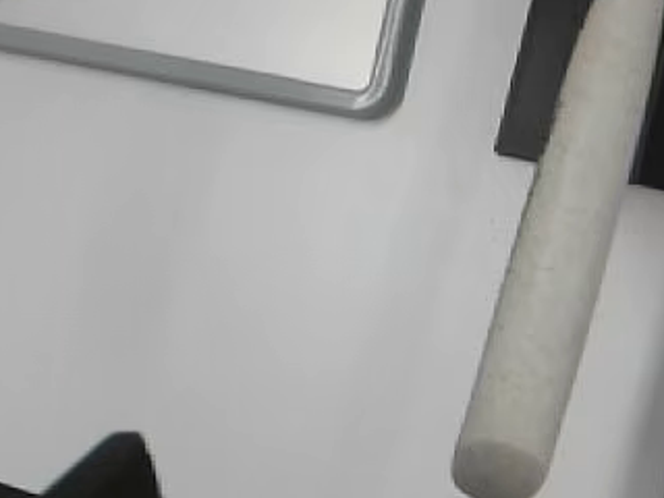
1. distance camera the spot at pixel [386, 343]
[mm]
roughly 343 millimeters
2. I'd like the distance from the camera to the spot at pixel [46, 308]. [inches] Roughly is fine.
roughly 15 inches
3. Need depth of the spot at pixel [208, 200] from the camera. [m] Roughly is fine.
roughly 0.36 meters
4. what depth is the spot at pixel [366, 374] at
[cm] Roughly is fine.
roughly 34 centimeters
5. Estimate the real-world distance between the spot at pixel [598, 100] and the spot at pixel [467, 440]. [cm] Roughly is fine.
roughly 7 centimeters
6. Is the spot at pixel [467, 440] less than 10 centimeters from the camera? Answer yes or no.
no
